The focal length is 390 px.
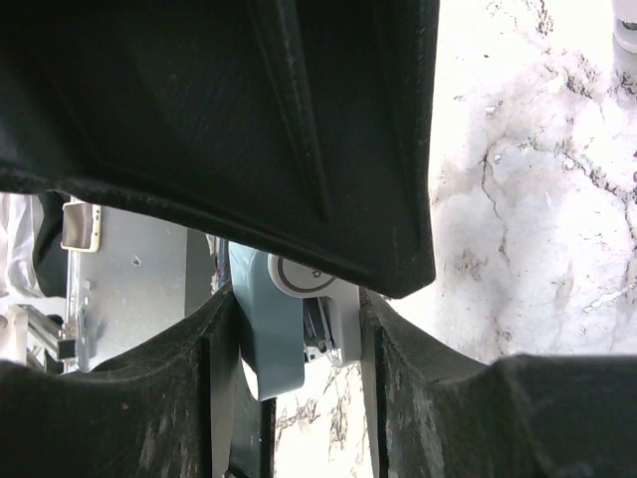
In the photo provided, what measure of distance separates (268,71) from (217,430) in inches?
3.20

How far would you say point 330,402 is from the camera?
25.2cm

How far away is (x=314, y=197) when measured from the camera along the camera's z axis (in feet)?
0.245

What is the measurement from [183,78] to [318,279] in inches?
2.52

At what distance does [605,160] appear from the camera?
6.01 inches

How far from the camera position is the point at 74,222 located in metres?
0.635

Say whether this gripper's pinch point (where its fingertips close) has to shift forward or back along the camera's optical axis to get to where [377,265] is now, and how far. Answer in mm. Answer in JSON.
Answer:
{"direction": "back", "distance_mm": 63}

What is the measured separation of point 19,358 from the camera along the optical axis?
79.8cm

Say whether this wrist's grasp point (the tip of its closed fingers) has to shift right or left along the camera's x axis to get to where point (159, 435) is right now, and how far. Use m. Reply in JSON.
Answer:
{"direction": "left", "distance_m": 0.020}

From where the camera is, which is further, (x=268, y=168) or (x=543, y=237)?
(x=543, y=237)

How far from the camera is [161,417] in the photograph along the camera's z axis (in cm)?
6.3

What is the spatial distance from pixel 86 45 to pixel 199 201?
0.087ft

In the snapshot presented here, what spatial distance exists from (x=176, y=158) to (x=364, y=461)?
22.7 centimetres

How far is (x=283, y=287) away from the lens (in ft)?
0.344

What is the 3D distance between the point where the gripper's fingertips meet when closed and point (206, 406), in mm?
68

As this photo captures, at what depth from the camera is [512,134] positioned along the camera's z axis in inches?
7.01

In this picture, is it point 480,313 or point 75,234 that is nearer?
point 480,313

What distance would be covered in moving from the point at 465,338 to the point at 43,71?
0.190 meters

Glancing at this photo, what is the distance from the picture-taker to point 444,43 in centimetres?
20.3

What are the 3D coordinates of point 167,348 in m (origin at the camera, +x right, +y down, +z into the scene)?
(-0.034, 0.024, 0.086)

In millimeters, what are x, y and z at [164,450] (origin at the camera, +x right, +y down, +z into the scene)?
(-26, 35, 65)

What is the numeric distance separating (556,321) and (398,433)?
0.410 ft

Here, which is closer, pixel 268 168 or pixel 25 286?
pixel 268 168

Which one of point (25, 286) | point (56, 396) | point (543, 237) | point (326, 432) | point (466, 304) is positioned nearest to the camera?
point (56, 396)

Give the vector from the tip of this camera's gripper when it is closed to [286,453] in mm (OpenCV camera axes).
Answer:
(-20, 134, 131)

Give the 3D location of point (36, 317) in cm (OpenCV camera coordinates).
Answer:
(-60.3, 15.9, 81.4)

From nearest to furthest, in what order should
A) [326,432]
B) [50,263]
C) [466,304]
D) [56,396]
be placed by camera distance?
[56,396], [466,304], [326,432], [50,263]
